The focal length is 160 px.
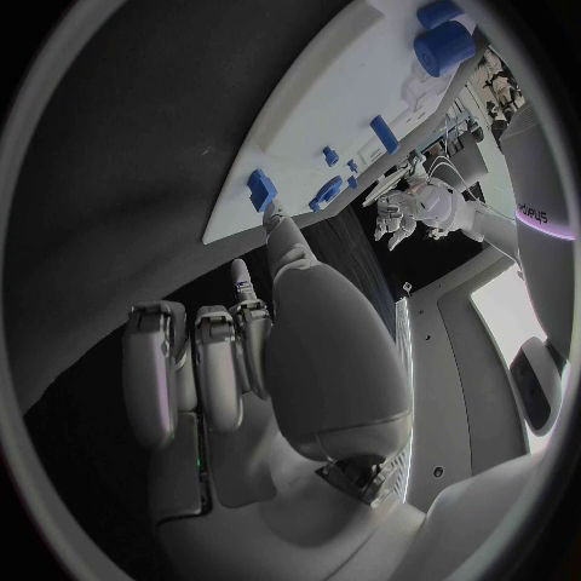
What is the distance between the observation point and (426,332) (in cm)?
174.5

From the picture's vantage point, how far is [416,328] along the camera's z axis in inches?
76.79

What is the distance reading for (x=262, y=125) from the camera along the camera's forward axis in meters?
0.089

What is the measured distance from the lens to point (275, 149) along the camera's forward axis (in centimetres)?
10.0

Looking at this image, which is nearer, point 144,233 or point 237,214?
point 144,233

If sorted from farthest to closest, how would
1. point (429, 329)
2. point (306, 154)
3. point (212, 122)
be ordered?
point (429, 329), point (306, 154), point (212, 122)

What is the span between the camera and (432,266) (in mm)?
2219

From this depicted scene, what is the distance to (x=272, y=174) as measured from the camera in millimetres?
149

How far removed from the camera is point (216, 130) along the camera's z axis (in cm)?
7.7

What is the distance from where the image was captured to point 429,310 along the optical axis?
1.993 metres

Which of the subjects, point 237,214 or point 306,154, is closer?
point 306,154

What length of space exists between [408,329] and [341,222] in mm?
1679

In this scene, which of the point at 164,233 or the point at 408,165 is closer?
the point at 164,233

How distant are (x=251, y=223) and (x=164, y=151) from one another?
0.508 ft

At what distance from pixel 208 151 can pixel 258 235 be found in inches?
8.69

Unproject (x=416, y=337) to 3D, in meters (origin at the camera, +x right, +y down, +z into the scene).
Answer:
(1.852, 0.537, 1.838)

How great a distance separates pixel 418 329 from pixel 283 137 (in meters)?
2.726

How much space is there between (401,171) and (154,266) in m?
1.853

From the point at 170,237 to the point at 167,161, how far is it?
0.071 metres

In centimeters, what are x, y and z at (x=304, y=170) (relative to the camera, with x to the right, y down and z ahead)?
(2.2, -11.8, 18.0)

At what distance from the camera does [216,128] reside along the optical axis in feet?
0.251

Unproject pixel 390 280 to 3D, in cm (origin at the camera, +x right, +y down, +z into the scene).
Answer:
(208.6, -15.6, 288.2)

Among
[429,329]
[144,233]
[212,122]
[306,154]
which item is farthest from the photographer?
[429,329]
